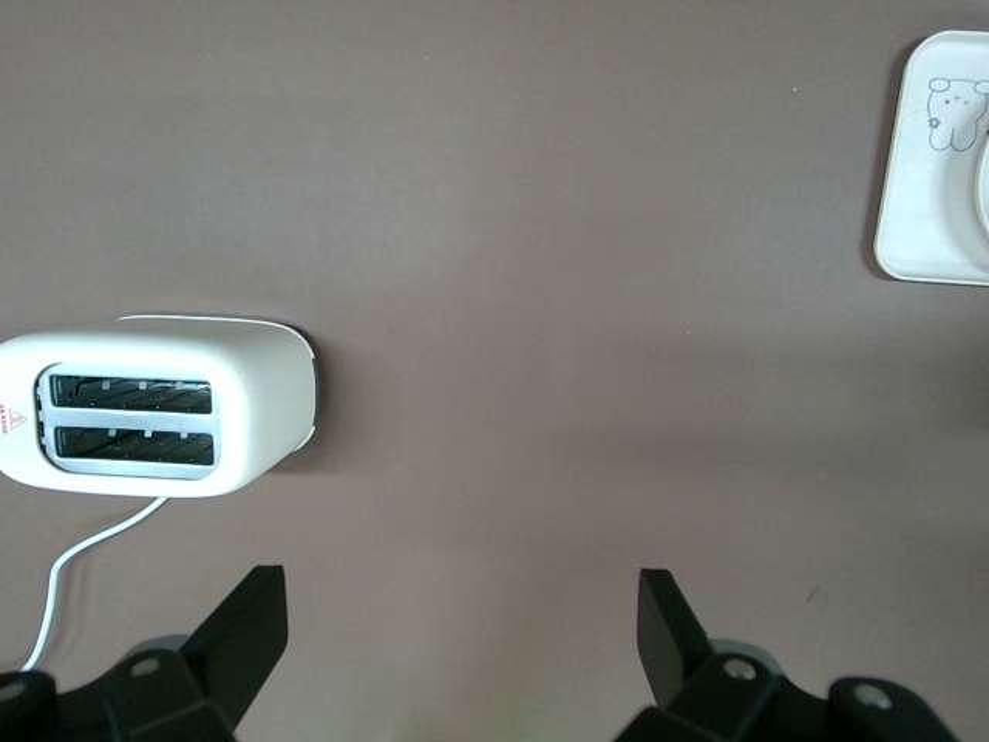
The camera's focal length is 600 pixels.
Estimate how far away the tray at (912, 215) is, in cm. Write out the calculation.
Real size ≈ 22.1 cm
Opposite edges: (931, 36), (931, 282)
Size in the image = 282 - 36 = 246 px
Distance = focal length * real size / size in the image = 600 * 22.1 / 246 = 53.9 cm
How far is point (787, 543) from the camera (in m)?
0.630
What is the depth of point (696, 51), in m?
0.550
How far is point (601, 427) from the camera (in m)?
0.615
